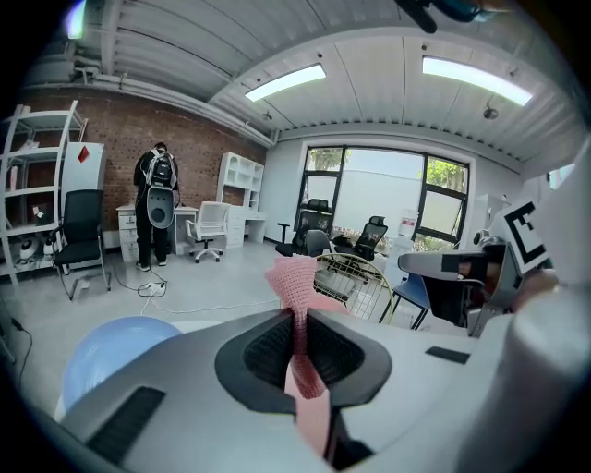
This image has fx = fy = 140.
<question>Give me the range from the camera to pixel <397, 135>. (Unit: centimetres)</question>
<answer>178.0 centimetres</answer>
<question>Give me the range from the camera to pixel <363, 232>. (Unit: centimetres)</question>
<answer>228.4 centimetres</answer>
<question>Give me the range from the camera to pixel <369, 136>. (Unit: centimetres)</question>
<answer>205.5 centimetres</answer>
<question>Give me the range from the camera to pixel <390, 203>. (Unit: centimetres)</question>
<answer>229.6 centimetres</answer>
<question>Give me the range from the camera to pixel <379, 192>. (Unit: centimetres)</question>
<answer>237.7 centimetres</answer>
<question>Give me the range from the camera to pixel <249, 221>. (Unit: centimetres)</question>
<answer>329.4 centimetres</answer>
